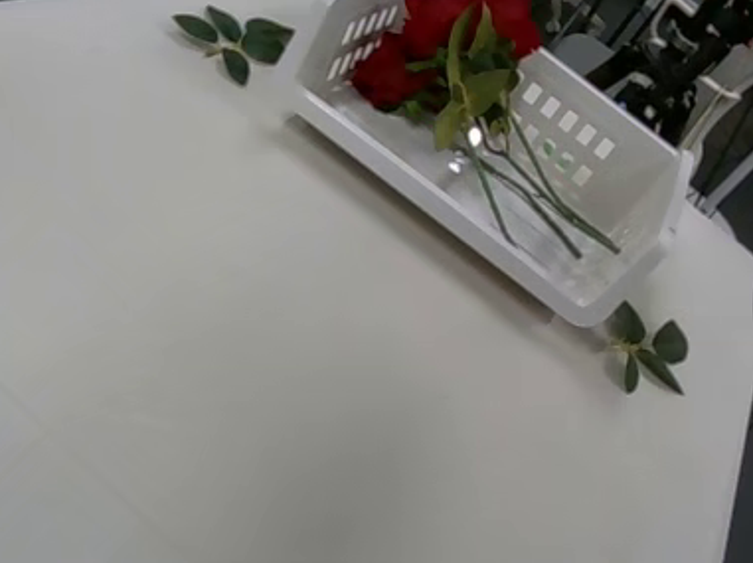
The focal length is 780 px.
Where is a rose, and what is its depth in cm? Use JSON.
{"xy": [386, 80], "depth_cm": 76.3}
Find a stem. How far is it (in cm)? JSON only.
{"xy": [554, 198], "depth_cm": 80.7}
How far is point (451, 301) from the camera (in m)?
0.65
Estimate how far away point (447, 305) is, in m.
0.65
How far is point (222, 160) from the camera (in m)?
0.63
